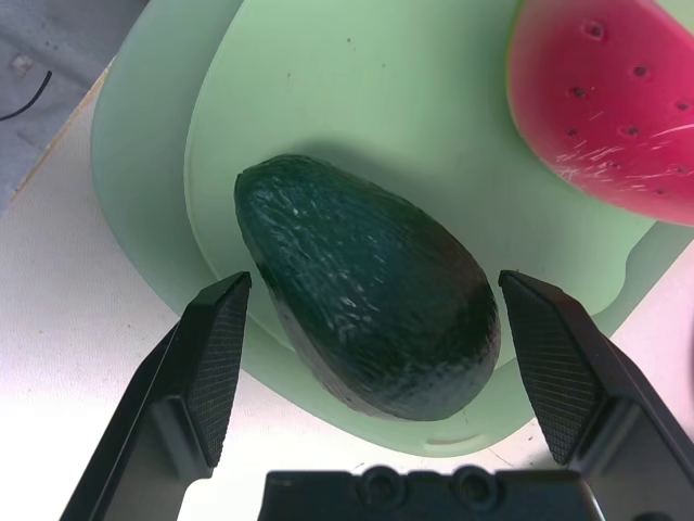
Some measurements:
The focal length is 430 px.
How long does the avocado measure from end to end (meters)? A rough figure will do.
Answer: Roughly 0.08 meters
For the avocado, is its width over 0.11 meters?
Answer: No
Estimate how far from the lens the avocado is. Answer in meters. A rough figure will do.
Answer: Roughly 0.10 meters
